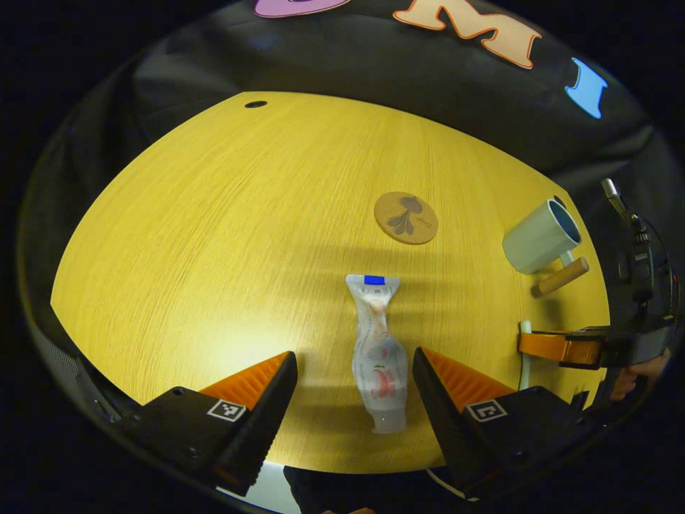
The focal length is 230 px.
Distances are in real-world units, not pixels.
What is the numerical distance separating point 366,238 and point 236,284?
0.446 ft

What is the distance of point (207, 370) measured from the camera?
0.484ft

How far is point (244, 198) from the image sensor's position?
0.24 m

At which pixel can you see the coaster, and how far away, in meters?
[405,218], 0.246 meters

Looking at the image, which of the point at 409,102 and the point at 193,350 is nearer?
the point at 193,350

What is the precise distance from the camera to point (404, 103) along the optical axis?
1.413 feet

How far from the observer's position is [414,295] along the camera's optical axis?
0.20 meters

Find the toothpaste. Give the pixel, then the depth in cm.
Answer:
(377,350), 15.6 cm

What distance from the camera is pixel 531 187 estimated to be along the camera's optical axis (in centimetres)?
36.2

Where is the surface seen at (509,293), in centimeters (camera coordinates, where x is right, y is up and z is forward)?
(20.1, -4.9, 21.8)

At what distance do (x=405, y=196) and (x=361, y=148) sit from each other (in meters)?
0.12

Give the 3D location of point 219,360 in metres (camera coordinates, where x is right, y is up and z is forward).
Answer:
(-0.106, -0.097, 0.154)

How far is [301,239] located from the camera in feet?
0.72

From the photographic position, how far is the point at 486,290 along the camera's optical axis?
0.22m

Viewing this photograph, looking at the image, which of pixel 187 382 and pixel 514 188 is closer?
pixel 187 382

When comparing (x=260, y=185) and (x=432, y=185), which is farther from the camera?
(x=432, y=185)

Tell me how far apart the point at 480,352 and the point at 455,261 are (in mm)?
116

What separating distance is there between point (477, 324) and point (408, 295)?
0.09 metres

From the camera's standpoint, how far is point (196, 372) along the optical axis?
14.4cm
